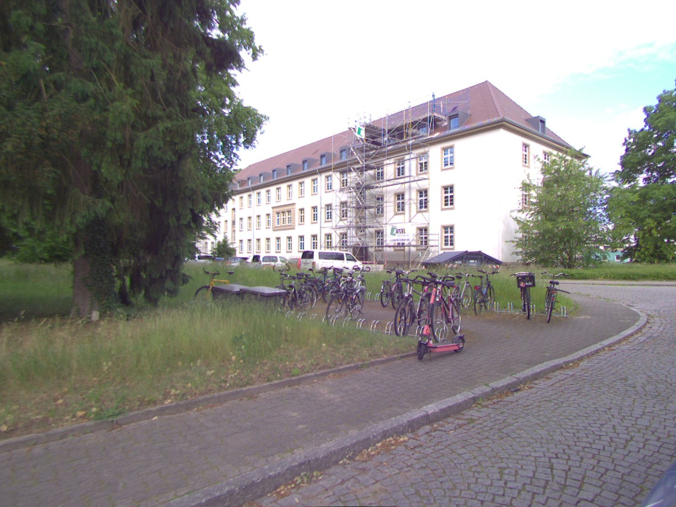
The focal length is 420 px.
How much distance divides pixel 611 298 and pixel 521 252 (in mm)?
17498

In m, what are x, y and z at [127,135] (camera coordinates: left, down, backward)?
(3.40, -1.85, -6.94)

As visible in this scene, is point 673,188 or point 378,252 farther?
point 378,252

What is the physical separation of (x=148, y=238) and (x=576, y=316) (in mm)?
10714

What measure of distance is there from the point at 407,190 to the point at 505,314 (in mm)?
31555

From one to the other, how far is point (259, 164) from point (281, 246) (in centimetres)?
2551

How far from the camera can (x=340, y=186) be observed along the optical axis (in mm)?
49312

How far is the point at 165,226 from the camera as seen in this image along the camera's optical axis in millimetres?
9545

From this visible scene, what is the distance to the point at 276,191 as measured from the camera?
6086 cm

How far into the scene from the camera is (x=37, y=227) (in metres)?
6.11

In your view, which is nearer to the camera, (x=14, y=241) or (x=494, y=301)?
(x=494, y=301)

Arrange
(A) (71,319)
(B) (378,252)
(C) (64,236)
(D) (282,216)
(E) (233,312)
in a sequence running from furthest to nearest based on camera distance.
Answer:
(D) (282,216) → (B) (378,252) → (A) (71,319) → (E) (233,312) → (C) (64,236)

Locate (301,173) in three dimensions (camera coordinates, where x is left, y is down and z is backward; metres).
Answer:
(4.76, -10.03, -54.87)

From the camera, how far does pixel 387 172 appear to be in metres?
43.3

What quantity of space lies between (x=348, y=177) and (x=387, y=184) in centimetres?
718

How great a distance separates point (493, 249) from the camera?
33753 millimetres

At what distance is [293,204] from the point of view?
187ft

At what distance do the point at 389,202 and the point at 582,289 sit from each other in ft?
84.7

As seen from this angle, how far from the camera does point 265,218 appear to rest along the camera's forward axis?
63.1 meters

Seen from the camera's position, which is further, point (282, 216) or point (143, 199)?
point (282, 216)

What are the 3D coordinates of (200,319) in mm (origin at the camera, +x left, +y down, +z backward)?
(2272, 1056, -7075)

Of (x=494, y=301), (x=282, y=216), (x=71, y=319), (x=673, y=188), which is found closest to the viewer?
(x=71, y=319)

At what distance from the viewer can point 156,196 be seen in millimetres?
7864
